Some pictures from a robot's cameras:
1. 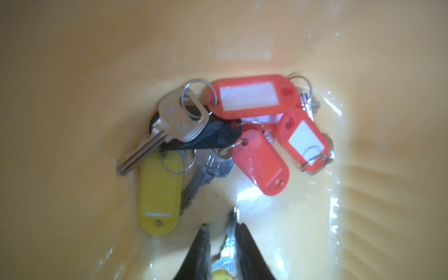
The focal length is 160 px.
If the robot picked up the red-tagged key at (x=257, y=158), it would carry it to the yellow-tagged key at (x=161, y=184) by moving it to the left in the frame.
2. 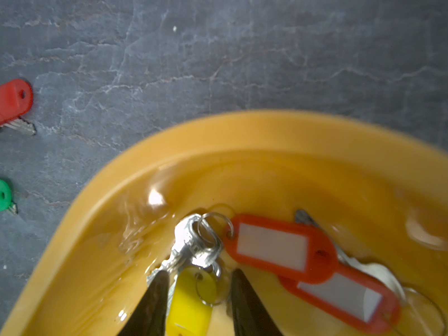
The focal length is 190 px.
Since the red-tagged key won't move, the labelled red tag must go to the right in the image to meet it.
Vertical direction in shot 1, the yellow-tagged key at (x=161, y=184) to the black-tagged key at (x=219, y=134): up.
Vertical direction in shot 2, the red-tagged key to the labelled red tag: up.
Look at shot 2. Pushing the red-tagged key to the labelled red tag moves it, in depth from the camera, farther
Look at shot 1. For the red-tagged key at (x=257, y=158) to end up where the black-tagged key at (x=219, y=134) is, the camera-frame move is 2.1 centimetres to the left, 1.3 centimetres up and 0.4 centimetres back.
